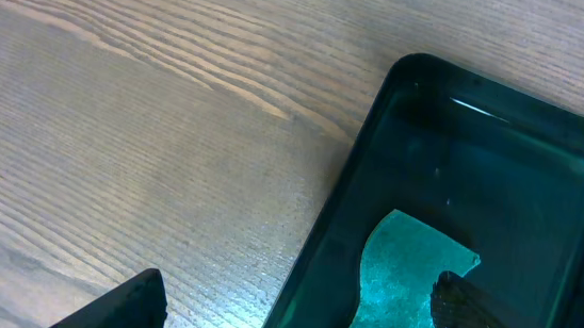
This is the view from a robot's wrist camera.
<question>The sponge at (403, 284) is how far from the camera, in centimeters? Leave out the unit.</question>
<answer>22.7</answer>
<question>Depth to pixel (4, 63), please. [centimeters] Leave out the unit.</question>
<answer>34.1</answer>
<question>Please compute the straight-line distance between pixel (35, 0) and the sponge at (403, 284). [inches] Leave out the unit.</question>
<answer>17.2</answer>
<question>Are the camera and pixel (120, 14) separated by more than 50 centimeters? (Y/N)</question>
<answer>N</answer>
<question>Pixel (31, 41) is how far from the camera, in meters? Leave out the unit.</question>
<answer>0.345</answer>
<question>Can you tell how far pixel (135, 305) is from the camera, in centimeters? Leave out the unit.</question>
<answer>7.9</answer>
